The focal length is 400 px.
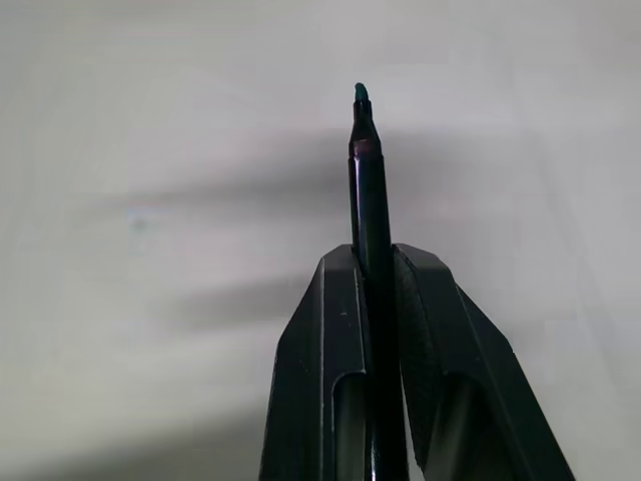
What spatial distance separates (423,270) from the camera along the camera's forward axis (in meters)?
0.075

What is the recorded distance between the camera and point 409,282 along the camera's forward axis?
0.251 feet

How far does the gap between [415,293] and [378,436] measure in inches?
1.14

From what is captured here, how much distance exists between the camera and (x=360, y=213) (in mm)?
93

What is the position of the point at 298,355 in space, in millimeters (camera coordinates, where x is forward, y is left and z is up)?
(64, 3, -19)

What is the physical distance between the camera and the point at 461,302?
6.9cm

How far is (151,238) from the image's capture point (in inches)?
5.98

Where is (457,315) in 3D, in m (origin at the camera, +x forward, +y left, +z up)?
(0.067, -0.024, -0.013)

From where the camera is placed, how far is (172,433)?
0.129 m

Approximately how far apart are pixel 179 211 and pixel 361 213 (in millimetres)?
92

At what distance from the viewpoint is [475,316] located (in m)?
0.068

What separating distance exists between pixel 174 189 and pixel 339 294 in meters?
0.111

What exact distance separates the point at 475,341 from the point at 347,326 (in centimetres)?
2.1

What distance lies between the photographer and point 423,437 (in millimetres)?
67

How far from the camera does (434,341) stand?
6.2 centimetres

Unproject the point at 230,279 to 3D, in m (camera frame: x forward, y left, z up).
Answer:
(0.153, 0.033, -0.015)
